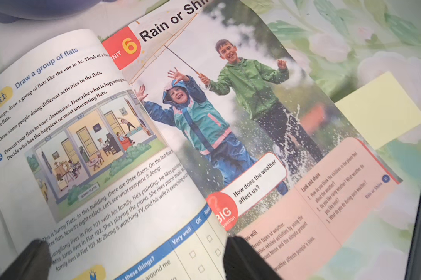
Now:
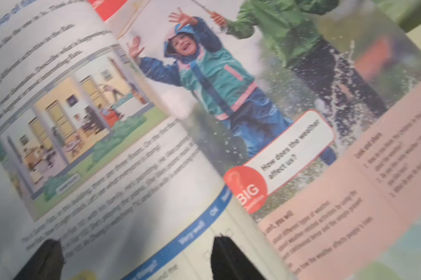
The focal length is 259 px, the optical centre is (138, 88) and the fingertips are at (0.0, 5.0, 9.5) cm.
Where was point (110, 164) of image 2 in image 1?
[123, 178]
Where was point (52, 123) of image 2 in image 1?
[80, 143]
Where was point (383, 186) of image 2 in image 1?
[322, 214]
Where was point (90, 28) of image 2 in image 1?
[112, 76]
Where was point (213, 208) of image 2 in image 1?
[198, 218]
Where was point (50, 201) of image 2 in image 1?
[72, 205]
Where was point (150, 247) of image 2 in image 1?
[149, 246]
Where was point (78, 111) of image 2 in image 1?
[101, 136]
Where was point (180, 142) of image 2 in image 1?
[175, 166]
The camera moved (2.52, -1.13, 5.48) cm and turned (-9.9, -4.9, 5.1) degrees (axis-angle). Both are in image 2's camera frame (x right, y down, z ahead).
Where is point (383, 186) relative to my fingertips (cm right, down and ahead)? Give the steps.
In image 1: (322, 214)
Lens distortion: small, but non-square pixels can throw off triangulation
Estimated depth ≈ 17.4 cm
Right of the camera ≈ 16.5 cm
Down from the camera ≈ 6.1 cm
From the fingertips = (right, down, depth) − fingertips = (16.5, 6.1, 17.4) − (0.0, 5.0, 9.5) = (16.5, 1.1, 7.9) cm
Between the fingers? no
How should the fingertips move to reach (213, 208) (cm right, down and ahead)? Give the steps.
In image 1: (198, 218)
Lens distortion: small, but non-square pixels can throw off triangulation
Estimated depth ≈ 15.8 cm
Right of the camera ≈ 4.6 cm
Down from the camera ≈ 6.9 cm
From the fingertips = (right, down, depth) − fingertips = (4.6, 6.9, 15.8) − (0.0, 5.0, 9.5) = (4.6, 1.9, 6.3) cm
Between the fingers? no
